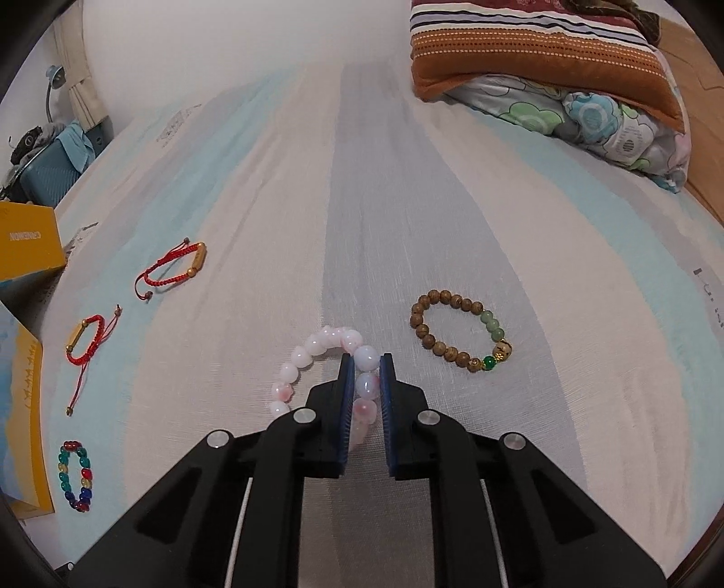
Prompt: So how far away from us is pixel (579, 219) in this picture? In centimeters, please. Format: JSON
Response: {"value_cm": 24.8}

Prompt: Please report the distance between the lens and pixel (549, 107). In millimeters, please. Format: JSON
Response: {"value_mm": 412}

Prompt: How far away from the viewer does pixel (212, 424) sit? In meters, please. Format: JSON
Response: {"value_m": 0.136}

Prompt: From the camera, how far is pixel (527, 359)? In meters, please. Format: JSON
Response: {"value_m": 0.156}

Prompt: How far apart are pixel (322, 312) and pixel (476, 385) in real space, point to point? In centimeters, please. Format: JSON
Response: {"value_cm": 10.8}

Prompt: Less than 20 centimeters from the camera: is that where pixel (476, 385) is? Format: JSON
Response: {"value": true}

